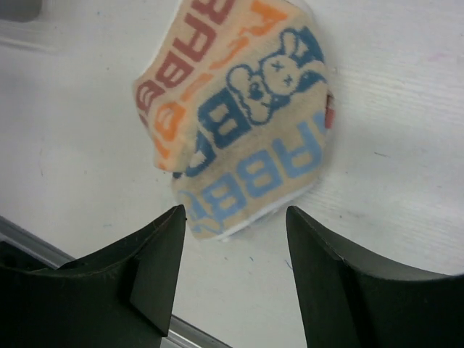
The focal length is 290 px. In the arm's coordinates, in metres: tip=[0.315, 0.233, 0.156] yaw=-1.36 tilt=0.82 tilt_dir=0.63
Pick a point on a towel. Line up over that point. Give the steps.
Towel: at (233, 96)
Spot straight below the gripper: (291, 180)
Gap right in the image ≈ -0.040 m
Gap up in the image ≈ 0.073 m
Image right, in the arm's axes = (cos(yaw), sin(yaw)) = (cos(-1.36), sin(-1.36)) = (0.209, -0.978)
Image up, in the arm's axes = (-sin(yaw), cos(yaw)) = (0.978, 0.209)
Move = gap right × image right + gap up × image up = -0.040 × (0.209, -0.978) + 0.073 × (0.978, 0.209) = (0.063, 0.054) m
New position = tip + move = (0.315, 0.233) + (0.063, 0.054) = (0.378, 0.287) m
Distance to move = √(0.063² + 0.054²) = 0.083 m
Already lined up (within 0.02 m)? 0.083 ≥ 0.02, so no
